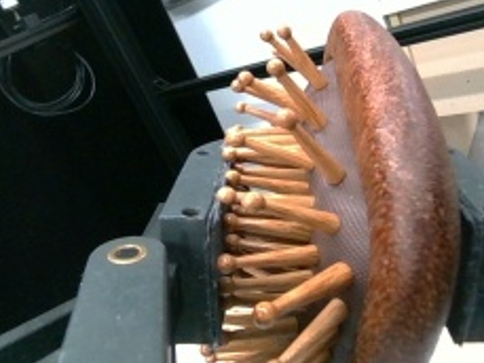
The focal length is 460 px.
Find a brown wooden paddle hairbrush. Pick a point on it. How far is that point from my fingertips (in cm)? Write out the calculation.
Where the fingertips would meet: at (316, 174), depth ~ 11.2 cm
Brown wooden paddle hairbrush: at (339, 264), depth ~ 7.9 cm
Forward = object depth - fingertip depth = 7.9 - 11.2 = -3.3 cm
Right of the fingertips ~ 0.1 cm
Down from the fingertips ~ 1.4 cm
Distance = sqrt(forward**2 + right**2 + down**2) = sqrt((-3.3)**2 + 0.1**2 + 1.4**2) = 3.6 cm
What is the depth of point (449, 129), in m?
1.554
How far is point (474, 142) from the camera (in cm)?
177.2
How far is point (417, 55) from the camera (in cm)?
132.1
